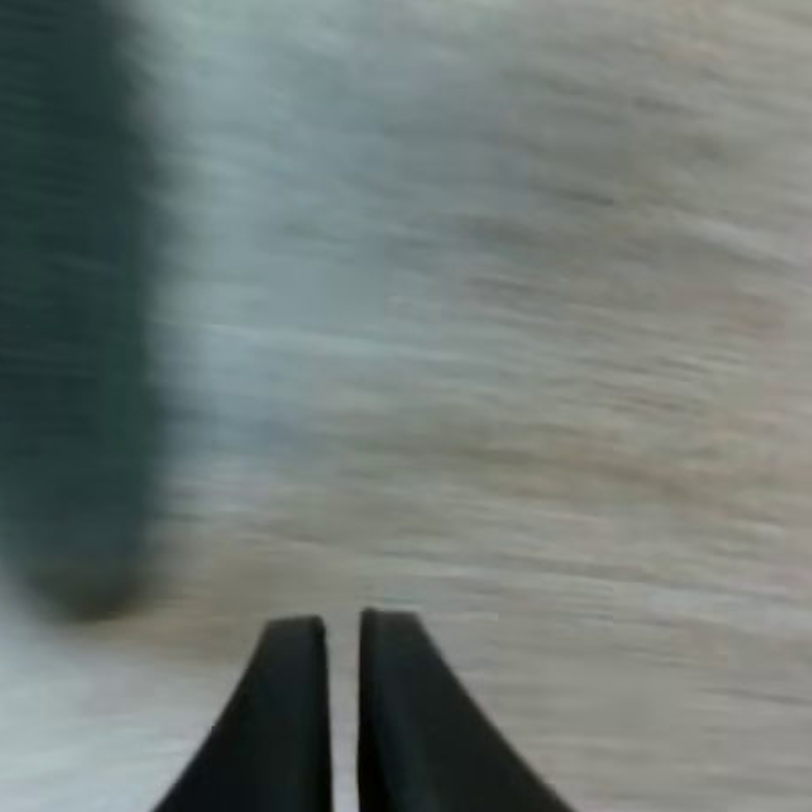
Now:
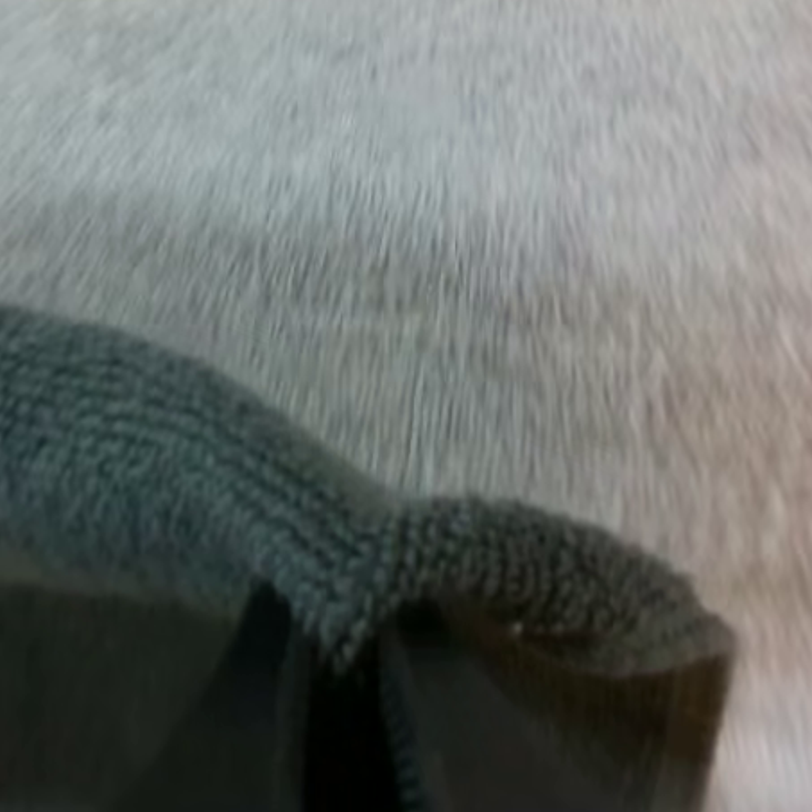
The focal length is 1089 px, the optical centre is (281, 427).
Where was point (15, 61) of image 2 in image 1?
out of view
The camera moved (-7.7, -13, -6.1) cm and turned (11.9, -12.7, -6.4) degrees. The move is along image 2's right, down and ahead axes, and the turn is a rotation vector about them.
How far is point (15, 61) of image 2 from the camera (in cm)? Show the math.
In image 1: out of view, so can't triangulate
Depth by eye ≈ 29.5 cm
